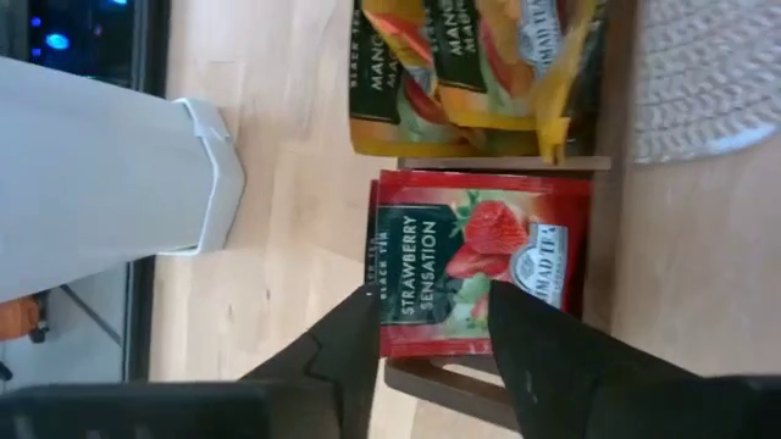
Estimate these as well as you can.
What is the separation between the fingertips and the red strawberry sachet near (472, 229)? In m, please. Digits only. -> 0.021
